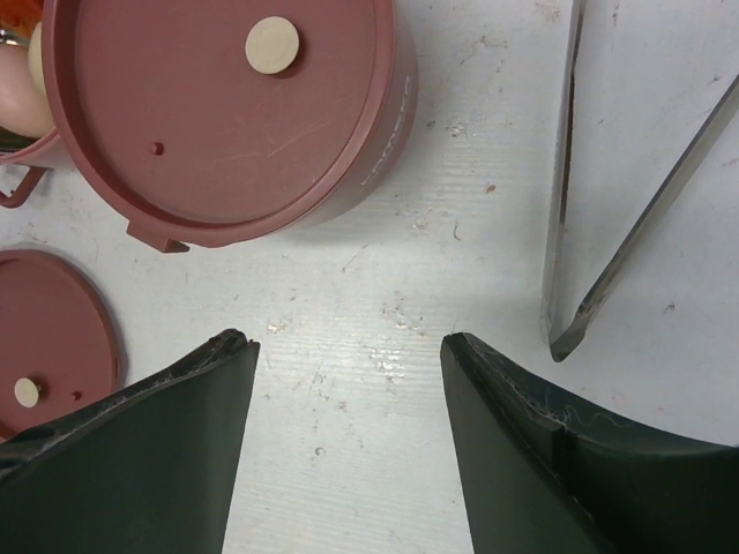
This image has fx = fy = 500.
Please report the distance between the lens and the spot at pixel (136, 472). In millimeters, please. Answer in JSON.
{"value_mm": 70}
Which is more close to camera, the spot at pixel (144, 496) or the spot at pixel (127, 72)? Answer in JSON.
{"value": "spot at pixel (144, 496)"}
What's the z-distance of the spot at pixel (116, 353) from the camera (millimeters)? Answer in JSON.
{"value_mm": 324}
